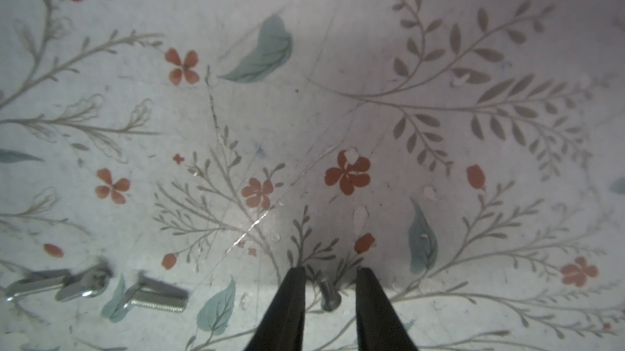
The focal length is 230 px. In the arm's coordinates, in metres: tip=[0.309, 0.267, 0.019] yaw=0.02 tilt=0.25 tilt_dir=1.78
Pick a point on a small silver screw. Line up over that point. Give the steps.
Small silver screw: at (91, 286)
Where the gripper would land: (331, 272)
Error right in the image ≈ -0.099 m
Error up in the image ≈ -0.002 m
Image right, in the arm's axes = (cos(yaw), sin(yaw)) = (cos(0.02), sin(0.02)) = (1.000, 0.020)
Image up, in the arm's axes = (-sin(yaw), cos(yaw)) = (-0.020, 1.000)
Move = error right × image right + error up × image up = -0.099 × (1.000, 0.020) + (-0.002) × (-0.020, 1.000) = (-0.099, -0.004) m
Target = tip + move = (0.309, 0.267) + (-0.099, -0.004) = (0.210, 0.263) m
Distance to move = √((-0.099)² + (-0.004)²) = 0.099 m
Lined up before moving (within 0.02 m)? 0.099 ≥ 0.02, so no
